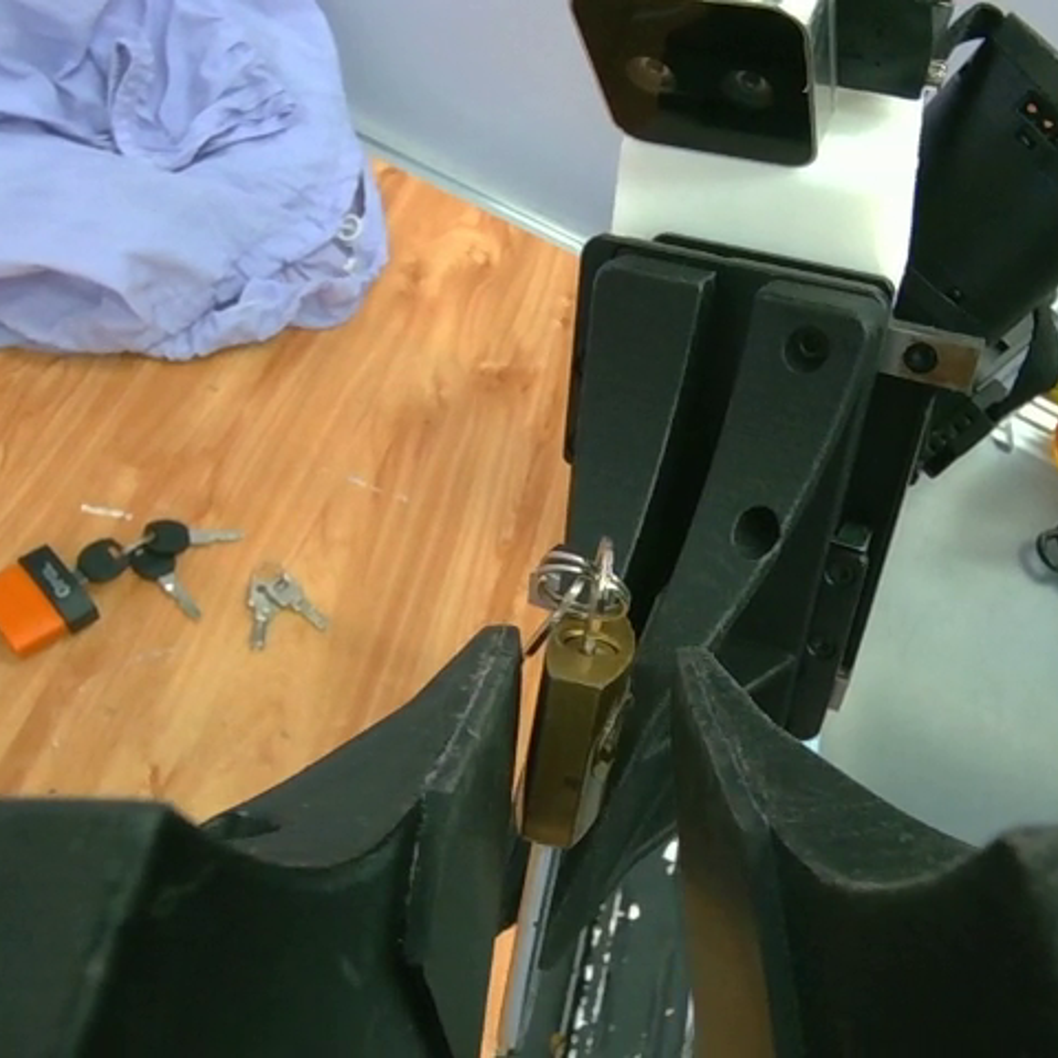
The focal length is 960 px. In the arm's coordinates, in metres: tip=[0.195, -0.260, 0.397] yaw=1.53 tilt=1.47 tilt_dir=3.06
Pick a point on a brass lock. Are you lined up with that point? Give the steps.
Brass lock: at (589, 640)
Going straight down, the gripper lands at: (592, 657)
Offset right in the picture: about -0.004 m
Offset up in the picture: about -0.002 m
Picture right, in the arm's axes = (cos(yaw), sin(yaw)) = (cos(1.53), sin(1.53)) = (0.041, 0.999)
Picture up, in the arm's axes = (-sin(yaw), cos(yaw)) = (-0.999, 0.041)
Move = offset right * picture right + offset up * picture up = -0.004 * (0.041, 0.999) + (-0.002) * (-0.999, 0.041) = (0.002, -0.004) m
New position = tip + move = (0.195, -0.260) + (0.002, -0.004) = (0.197, -0.264) m
Distance to move = sqrt(0.002^2 + (-0.004)^2) = 0.004 m
Lined up (within 0.02 m)? 0.004 < 0.02, so yes
